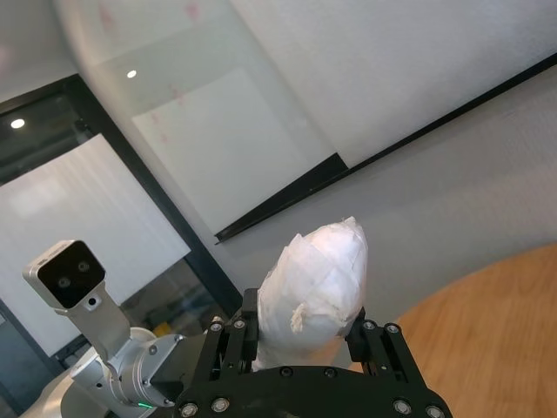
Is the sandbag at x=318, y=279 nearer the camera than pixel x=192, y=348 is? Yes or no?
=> yes
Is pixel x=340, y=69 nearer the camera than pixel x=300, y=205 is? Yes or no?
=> yes
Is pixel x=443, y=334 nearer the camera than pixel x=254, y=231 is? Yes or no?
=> yes
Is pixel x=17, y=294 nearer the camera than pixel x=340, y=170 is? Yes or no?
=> no
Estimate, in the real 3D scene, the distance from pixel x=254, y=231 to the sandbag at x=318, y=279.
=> 133.8cm
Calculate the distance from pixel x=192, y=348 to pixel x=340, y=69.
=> 52.0cm
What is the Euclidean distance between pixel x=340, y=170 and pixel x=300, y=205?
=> 28.3cm
